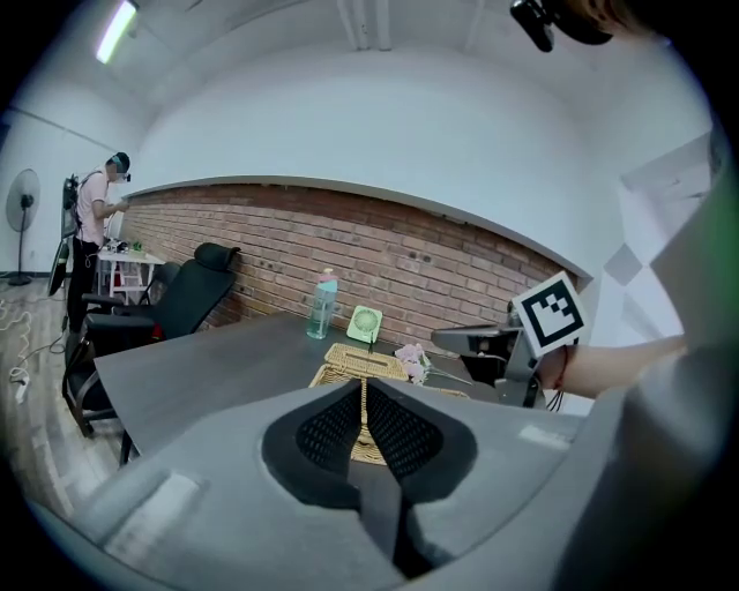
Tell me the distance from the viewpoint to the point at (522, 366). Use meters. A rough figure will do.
roughly 0.14 m

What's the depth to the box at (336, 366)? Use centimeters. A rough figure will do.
roughly 32 cm

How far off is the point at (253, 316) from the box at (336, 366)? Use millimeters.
roughly 871 mm

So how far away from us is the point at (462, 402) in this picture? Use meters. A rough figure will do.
roughly 0.07 m

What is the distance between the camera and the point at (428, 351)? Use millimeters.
roughly 840 mm

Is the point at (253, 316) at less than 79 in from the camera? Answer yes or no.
yes

